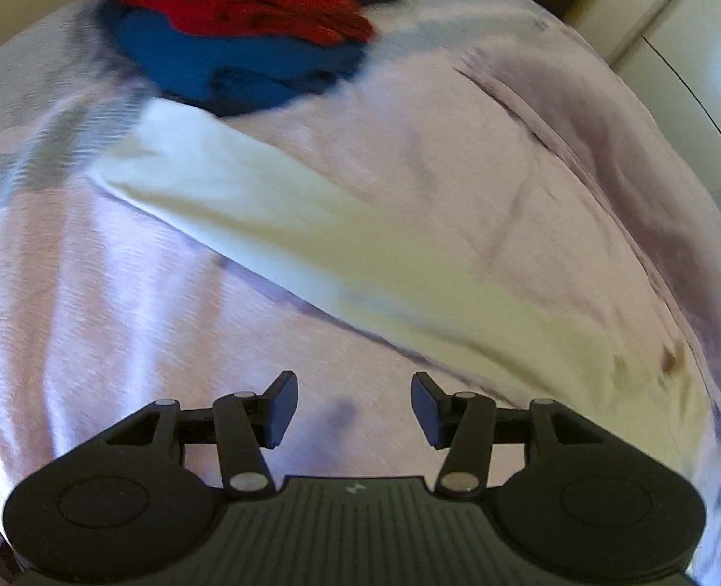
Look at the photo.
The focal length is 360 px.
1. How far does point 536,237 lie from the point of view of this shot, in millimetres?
292 millimetres
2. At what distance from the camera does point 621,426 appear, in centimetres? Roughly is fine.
24 centimetres
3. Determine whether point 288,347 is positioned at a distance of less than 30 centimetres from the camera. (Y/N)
Y
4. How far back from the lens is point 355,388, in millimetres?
203 millimetres
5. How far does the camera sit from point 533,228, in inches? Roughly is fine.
12 inches
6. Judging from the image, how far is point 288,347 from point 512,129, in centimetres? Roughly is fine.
31 centimetres
